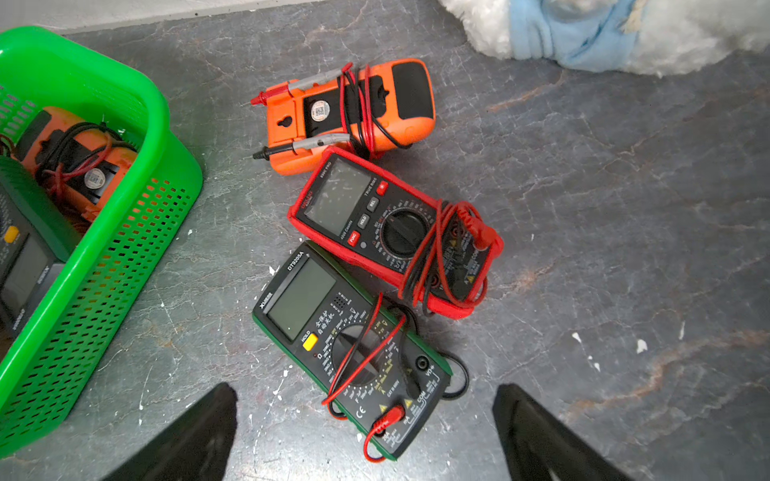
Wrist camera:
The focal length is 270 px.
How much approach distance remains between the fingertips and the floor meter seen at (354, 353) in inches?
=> ~3.5 inches
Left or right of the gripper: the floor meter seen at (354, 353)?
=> Left
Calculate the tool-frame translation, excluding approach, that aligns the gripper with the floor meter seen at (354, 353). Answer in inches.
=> 0.6 inches left, 3.2 inches down
